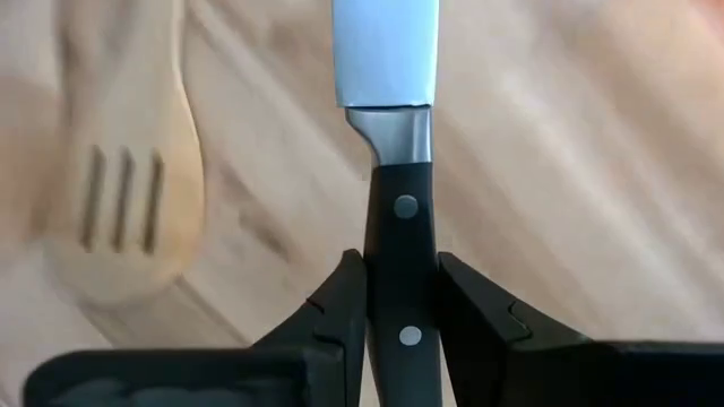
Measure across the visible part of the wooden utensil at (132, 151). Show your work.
Real span ≈ 5.6 cm
Opposite edges: (71, 148), (200, 156)
Span in pixels = √((200 − 71)² + (156 − 148)²) = 129 px
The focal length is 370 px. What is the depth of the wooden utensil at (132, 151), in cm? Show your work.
Depth = focal length × real span ÷ span in pixels = 370 × 5.6 ÷ 129 = 16.1 cm
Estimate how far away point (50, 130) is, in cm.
15.9
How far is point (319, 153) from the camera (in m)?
0.18
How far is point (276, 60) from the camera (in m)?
0.18
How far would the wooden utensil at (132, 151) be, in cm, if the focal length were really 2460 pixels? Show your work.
Depth = focal length × real span ÷ span in pixels = 2460 × 5.6 ÷ 129 = 106.8 cm
